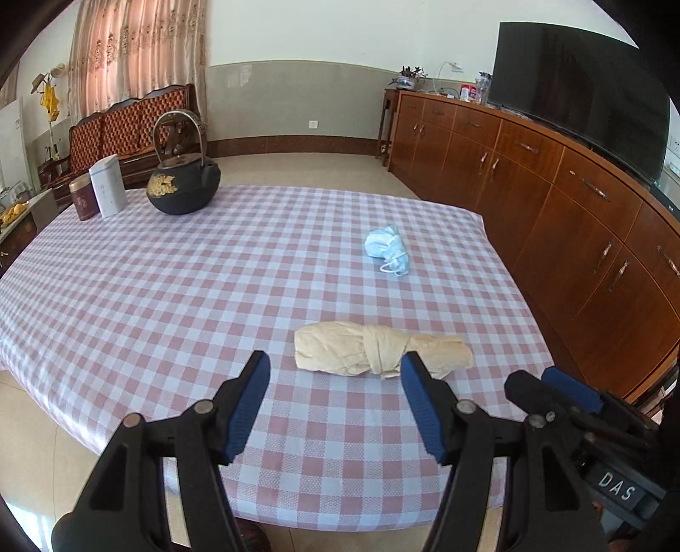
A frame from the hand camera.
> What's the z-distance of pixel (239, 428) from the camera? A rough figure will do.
About 7 centimeters.
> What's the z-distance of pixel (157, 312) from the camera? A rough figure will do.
About 24 centimeters.
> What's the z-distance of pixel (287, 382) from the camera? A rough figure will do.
About 20 centimeters.
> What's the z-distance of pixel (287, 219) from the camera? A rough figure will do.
About 40 centimeters.
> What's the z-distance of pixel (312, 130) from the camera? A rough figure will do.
About 222 centimeters.
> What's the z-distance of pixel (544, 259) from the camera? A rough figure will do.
About 78 centimeters.
